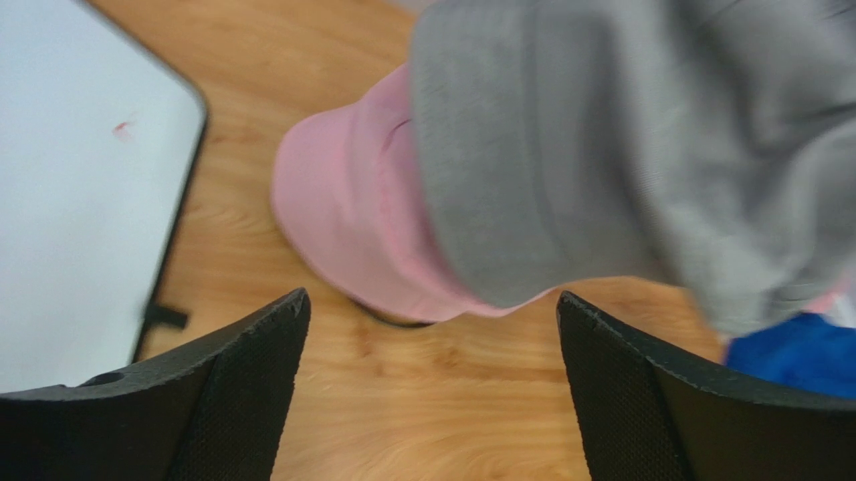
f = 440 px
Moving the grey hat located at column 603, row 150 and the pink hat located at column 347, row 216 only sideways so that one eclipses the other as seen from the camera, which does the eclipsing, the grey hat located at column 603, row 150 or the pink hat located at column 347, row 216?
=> the grey hat
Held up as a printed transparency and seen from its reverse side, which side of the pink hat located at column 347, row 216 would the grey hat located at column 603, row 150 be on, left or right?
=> left
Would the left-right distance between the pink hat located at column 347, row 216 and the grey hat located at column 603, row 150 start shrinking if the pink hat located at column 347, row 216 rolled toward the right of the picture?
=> yes
